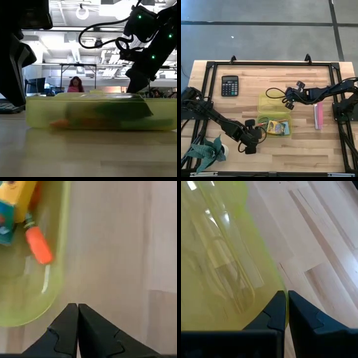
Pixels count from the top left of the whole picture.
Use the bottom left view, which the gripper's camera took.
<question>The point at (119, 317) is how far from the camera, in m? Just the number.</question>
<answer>0.144</answer>
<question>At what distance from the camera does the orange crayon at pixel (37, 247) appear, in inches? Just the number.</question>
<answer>5.1</answer>
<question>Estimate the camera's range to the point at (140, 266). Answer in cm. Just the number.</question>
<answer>15.1</answer>
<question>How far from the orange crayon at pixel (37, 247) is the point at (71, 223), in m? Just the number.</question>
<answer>0.032</answer>
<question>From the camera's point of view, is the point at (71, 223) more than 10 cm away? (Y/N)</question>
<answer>Y</answer>
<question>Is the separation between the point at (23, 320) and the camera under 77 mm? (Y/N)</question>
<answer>N</answer>
